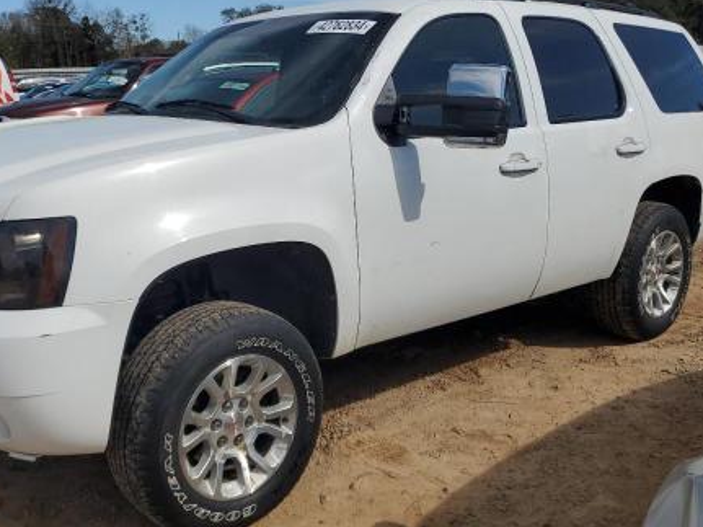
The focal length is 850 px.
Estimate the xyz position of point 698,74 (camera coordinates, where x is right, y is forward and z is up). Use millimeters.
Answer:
(2115, 5337, 1155)

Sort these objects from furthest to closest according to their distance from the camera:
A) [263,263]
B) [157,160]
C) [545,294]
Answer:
[545,294] → [263,263] → [157,160]

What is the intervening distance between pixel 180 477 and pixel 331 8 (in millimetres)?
2300

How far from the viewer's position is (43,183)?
260cm

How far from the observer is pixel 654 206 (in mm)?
4919

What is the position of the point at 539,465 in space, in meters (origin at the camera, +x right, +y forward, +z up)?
(0.79, 3.64, -0.85)

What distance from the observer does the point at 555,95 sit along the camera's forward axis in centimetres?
423

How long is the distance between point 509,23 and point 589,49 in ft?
2.19

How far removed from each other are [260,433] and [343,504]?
1.53 ft

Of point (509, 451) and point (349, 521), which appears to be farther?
point (509, 451)

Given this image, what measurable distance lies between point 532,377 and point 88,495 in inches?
94.3

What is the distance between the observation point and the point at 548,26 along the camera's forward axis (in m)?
4.37

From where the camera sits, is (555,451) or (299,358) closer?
(299,358)

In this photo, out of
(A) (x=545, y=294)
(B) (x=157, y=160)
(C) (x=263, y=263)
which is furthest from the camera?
(A) (x=545, y=294)

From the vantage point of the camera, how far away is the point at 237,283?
3370 millimetres

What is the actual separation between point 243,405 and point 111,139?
109 centimetres

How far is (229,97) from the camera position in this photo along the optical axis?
11.8 feet

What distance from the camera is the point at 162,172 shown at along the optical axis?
9.12 ft

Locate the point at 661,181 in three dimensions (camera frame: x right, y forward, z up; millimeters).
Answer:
(1778, 5015, 469)

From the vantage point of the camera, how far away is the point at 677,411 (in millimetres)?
4185

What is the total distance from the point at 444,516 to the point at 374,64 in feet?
5.92

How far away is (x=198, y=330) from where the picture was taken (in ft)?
9.33
